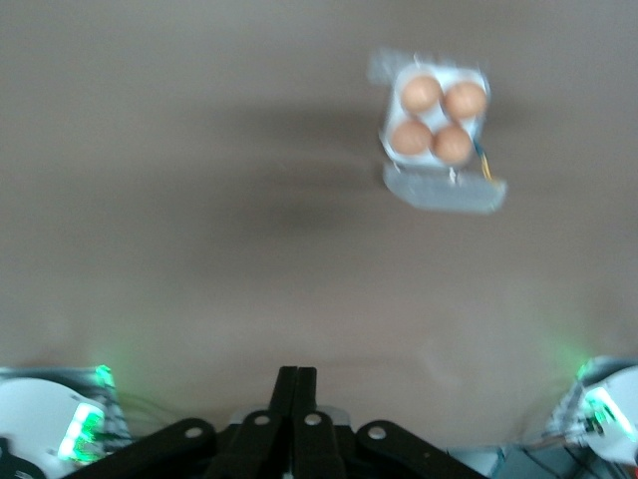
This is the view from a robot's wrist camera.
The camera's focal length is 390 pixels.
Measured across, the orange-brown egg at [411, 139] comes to 4.3 centimeters.
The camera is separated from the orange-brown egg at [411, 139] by 40.5 centimeters.
